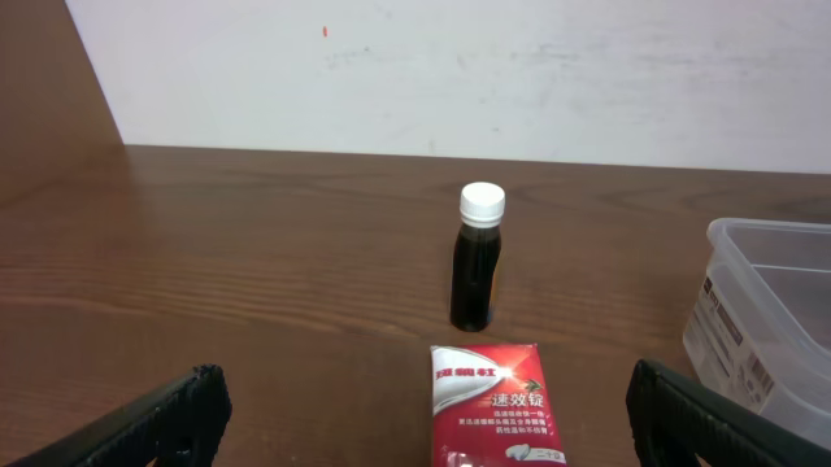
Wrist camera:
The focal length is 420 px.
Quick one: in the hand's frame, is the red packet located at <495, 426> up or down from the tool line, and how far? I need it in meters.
Down: 0.119 m
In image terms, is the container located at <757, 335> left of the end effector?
No
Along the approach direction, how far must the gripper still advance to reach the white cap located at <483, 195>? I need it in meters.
Around 0.193 m
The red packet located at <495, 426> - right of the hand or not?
Yes
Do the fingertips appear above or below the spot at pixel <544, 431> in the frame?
Above
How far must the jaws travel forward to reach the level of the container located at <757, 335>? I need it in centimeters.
Around 11.1 cm
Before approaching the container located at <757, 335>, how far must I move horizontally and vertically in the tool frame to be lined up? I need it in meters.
Right: 0.186 m, down: 0.078 m
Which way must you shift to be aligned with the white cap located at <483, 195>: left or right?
Right
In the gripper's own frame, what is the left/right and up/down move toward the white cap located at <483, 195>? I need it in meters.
Right: 0.043 m, down: 0.028 m
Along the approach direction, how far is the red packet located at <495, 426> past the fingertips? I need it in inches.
Around 3.4 in
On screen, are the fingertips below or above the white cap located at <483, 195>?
Below
